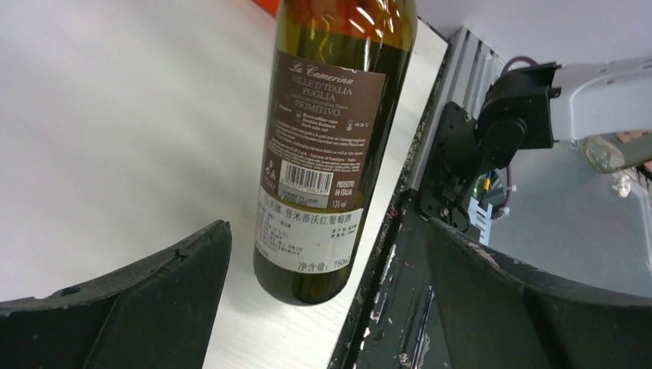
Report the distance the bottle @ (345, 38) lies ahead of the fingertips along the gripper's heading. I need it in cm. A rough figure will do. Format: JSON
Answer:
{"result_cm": 7}
